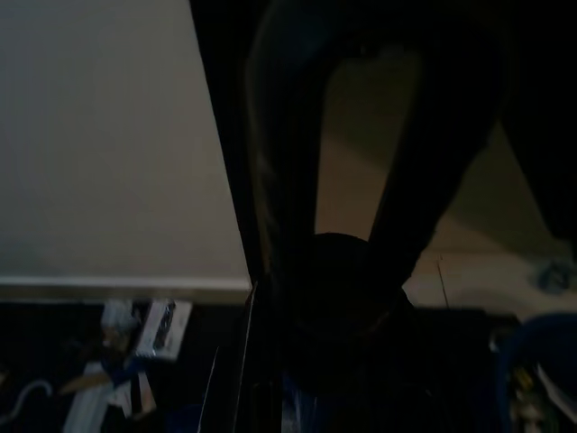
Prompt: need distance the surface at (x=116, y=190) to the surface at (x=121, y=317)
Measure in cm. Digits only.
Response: 38.5

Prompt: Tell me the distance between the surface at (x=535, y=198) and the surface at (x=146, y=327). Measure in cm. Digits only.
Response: 101.6

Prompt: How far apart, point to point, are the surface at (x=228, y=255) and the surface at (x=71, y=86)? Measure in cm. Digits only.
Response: 37.6

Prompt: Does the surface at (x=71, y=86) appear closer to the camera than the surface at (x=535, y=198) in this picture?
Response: Yes.

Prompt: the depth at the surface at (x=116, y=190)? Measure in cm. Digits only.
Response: 52.7

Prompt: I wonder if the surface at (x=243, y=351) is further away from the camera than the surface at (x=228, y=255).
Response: No.

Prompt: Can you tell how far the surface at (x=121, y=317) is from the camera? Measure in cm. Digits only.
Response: 78.6

